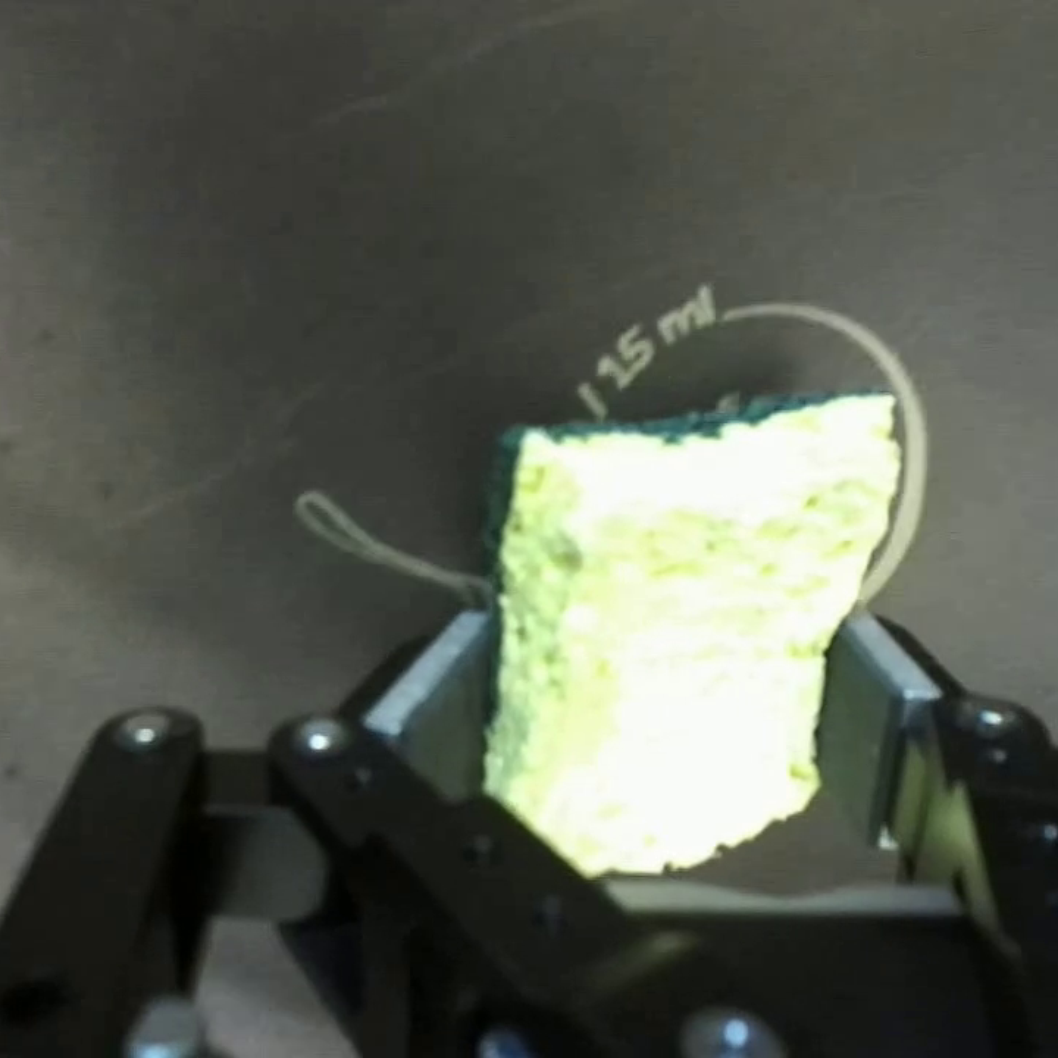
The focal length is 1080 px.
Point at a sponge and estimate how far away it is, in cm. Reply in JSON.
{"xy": [703, 506], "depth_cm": 13.3}
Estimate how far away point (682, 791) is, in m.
0.15
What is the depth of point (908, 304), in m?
0.15
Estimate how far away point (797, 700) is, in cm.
15.0
